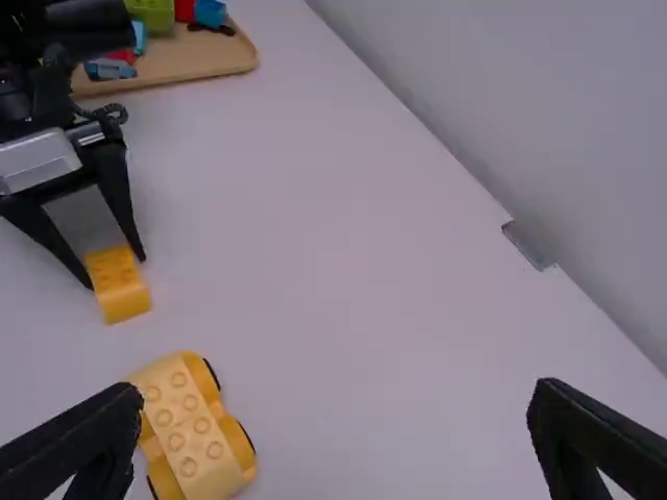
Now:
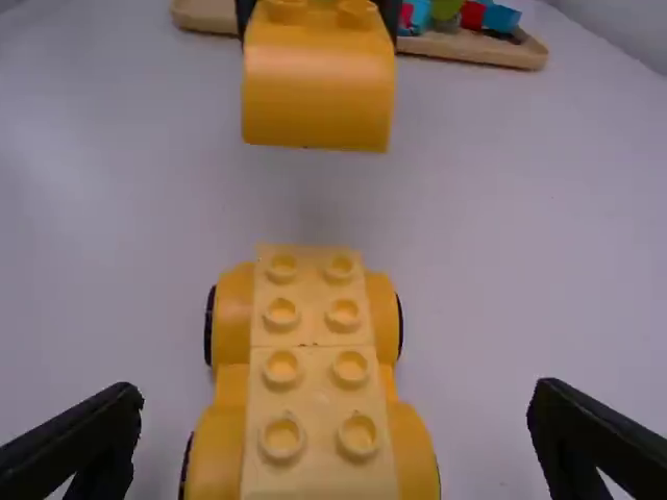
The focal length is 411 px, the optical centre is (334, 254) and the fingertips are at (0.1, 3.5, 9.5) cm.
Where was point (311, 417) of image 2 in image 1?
[194, 453]
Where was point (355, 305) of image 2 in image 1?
[193, 395]
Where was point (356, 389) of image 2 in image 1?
[207, 431]
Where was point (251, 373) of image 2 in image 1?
[163, 447]
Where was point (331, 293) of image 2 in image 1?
[179, 394]
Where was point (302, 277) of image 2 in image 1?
[163, 392]
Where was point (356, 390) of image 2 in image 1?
[207, 432]
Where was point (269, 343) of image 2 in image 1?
[164, 432]
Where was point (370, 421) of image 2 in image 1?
[216, 442]
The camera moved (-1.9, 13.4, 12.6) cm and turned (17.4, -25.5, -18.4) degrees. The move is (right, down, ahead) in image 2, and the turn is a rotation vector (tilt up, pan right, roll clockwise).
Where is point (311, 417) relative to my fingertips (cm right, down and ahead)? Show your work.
Match in image 1: (194, 453)
Lens distortion: small
With the camera's turn undone = (194, 453) rotated by (-17.4, 25.5, 18.4) degrees = (290, 574)
Shift in y = 574 - 417 = 157 px
Pixels from centre = 574 - 254 = 320 px
Depth = (focal length * move down - pixels from centre * move ahead) / shift = (411 * 13.4 - 320 * 12.6) / 157 = (5507.4 - 4032) / 157 = 1475.4 / 157 = 9.4 cm
Right of the camera = (x - centre x) * depth / focal length = (311 - 334) * 9.4 / 411 = -0.5 cm
Down from the camera = (y - centre y) * depth / focal length = (417 - 254) * 9.4 / 411 = 3.7 cm
Offset = (right, down, depth) - fingertips = (-0.5, 3.7, 9.4) - (0.1, 3.5, 9.5) = (-0.6, 0.2, -0.1) cm
Between the fingers? yes
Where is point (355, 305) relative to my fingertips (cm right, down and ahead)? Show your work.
Match in image 1: (193, 395)
Lens distortion: small
With the camera's turn undone = (193, 395) rotated by (-17.4, 25.5, 18.4) degrees = (313, 508)
Shift in y = 508 - 305 = 203 px
Pixels from centre = 508 - 254 = 254 px
Depth = (focal length * move down - pixels from centre * move ahead) / shift = (411 * 13.4 - 254 * 12.6) / 203 = (5507.4 - 3200.4) / 203 = 2307 / 203 = 11.4 cm
Right of the camera = (x - centre x) * depth / focal length = (355 - 334) * 11.4 / 411 = 0.6 cm
Down from the camera = (y - centre y) * depth / focal length = (305 - 254) * 11.4 / 411 = 1.4 cm
Offset = (right, down, depth) - fingertips = (0.6, 1.4, 11.4) - (0.1, 3.5, 9.5) = (0.5, -2.1, 1.9) cm
Between the fingers? no
